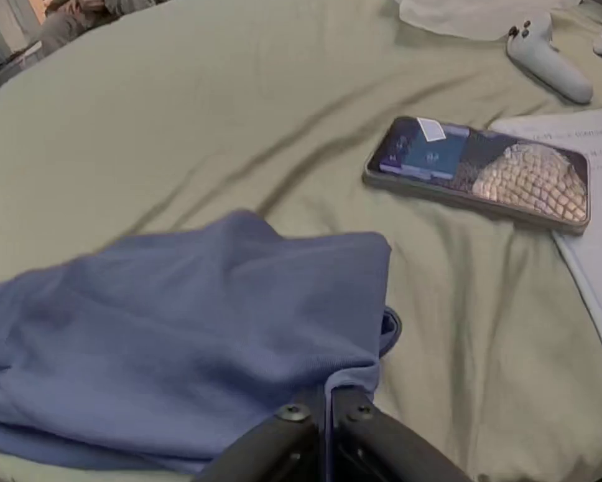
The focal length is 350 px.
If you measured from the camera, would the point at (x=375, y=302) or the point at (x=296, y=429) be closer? point at (x=296, y=429)
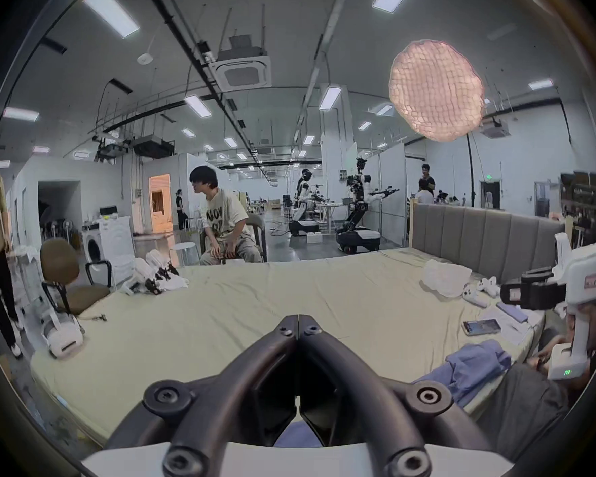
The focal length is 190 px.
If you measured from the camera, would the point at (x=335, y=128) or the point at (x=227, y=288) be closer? point at (x=227, y=288)
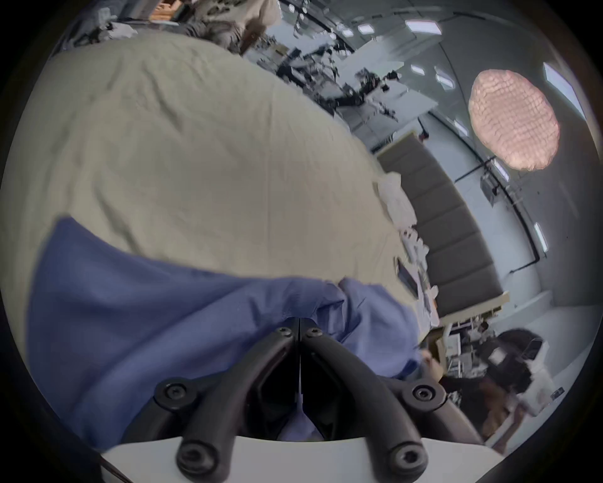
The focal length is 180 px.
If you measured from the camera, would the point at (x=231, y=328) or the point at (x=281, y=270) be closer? point at (x=231, y=328)
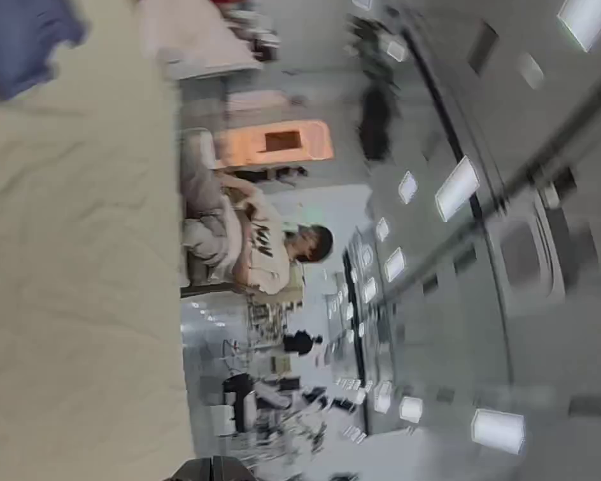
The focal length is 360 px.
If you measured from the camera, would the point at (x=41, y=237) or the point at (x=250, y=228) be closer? point at (x=41, y=237)
